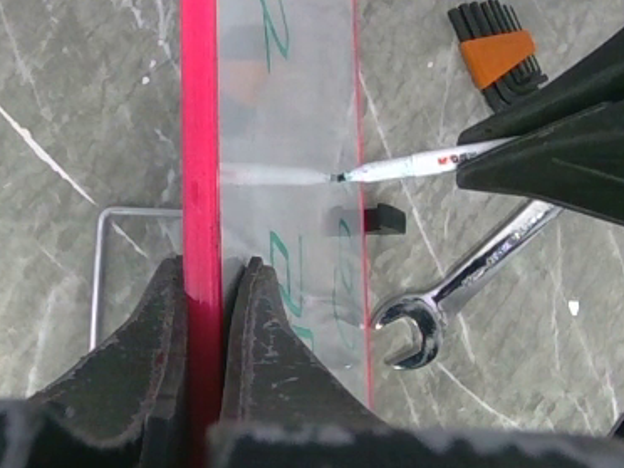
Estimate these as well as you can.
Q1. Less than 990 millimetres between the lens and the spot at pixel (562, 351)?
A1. Yes.

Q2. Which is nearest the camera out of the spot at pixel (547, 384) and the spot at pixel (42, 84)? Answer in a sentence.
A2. The nearer one is the spot at pixel (42, 84).

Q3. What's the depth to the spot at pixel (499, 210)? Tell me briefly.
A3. Close to 470 millimetres.

